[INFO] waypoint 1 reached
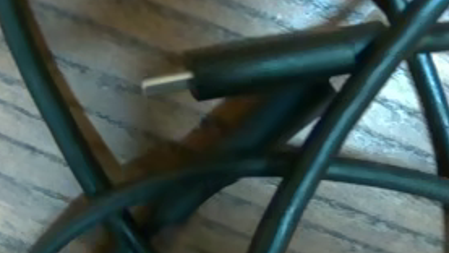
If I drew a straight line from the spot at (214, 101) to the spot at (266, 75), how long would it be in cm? 1.6 centimetres
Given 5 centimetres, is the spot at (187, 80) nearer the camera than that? No
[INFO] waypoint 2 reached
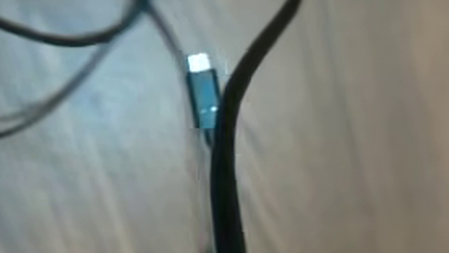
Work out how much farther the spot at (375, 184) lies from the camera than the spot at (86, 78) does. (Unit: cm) 12.5 centimetres
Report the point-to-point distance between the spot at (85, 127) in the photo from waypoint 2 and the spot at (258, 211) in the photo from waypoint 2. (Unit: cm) 16.1 centimetres
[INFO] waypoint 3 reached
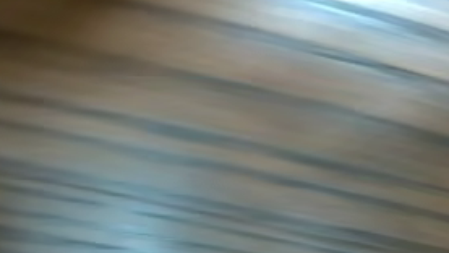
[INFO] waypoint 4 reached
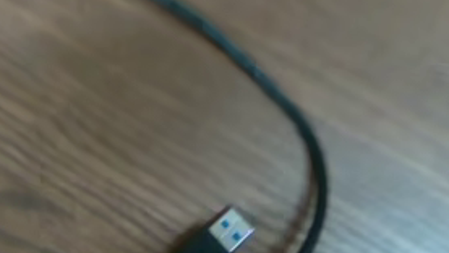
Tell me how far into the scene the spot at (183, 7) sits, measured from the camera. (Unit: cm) 21.5 centimetres
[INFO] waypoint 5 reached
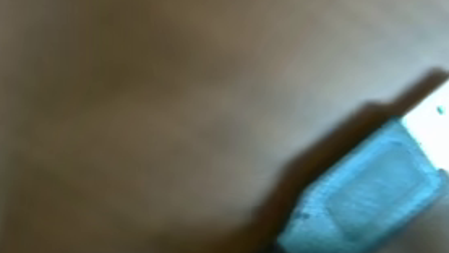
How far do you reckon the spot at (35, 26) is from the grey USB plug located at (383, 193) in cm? 6.8 centimetres
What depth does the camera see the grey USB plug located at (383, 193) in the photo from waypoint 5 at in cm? 9.1 centimetres
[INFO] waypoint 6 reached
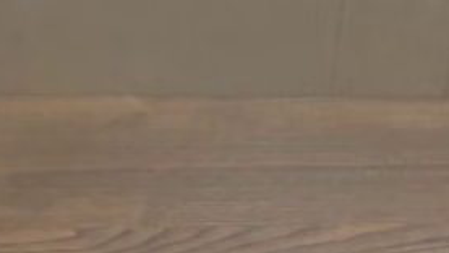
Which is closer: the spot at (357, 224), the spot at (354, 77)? The spot at (357, 224)
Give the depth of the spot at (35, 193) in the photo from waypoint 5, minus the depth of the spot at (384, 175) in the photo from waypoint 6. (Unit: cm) -37.4 centimetres
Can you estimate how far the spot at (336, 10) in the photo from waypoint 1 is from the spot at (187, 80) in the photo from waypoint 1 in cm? 3.0 centimetres
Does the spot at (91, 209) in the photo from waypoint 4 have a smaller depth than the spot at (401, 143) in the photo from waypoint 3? No
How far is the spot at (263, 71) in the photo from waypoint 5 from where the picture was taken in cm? 9.3 centimetres
